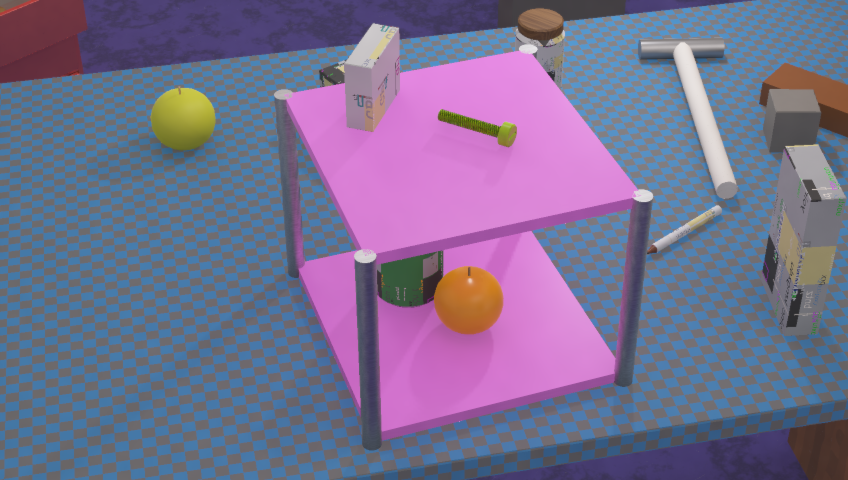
Of the point at [466, 407] and the point at [648, 39], which sits deeper in the scene?
=> point at [648, 39]
Range to the hammer at pixel [697, 99] in meters? Just the number.
=> 1.85
Tell which is farther away: the pen at pixel [684, 230] or the point at [402, 69].
=> point at [402, 69]
What's the z-distance of the box at pixel [372, 77] from the camera in meters? Just the number.
=> 1.39
How far from the camera would you say the block at pixel [791, 118] is in meters? Just the number.
=> 1.77
For the point at [572, 477] and the point at [411, 133], which is farther from the camera?
=> point at [572, 477]
